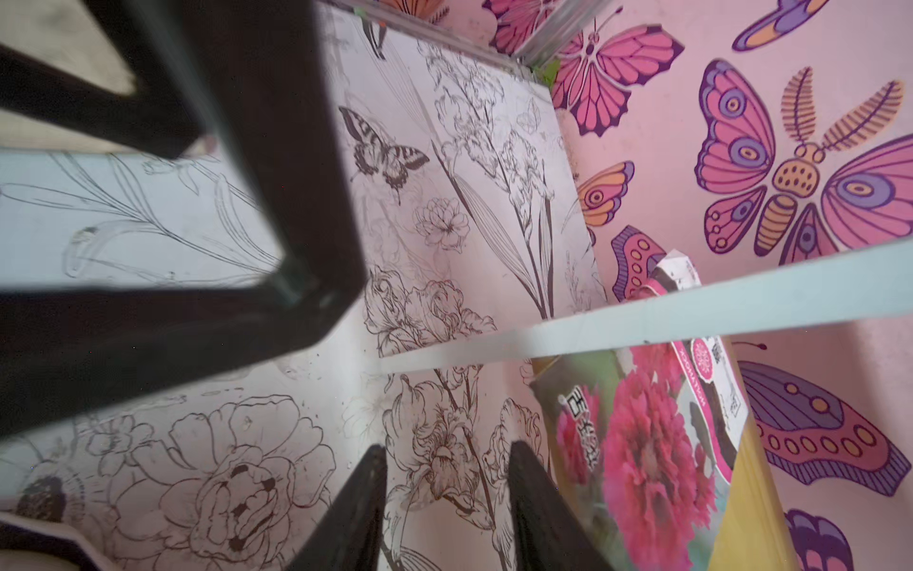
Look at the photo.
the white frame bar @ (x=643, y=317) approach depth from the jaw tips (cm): 1.4
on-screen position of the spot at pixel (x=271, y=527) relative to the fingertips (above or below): below
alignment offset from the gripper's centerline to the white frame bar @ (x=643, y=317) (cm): 5.4 right, 3.9 up
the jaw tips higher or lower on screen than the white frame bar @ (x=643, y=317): lower
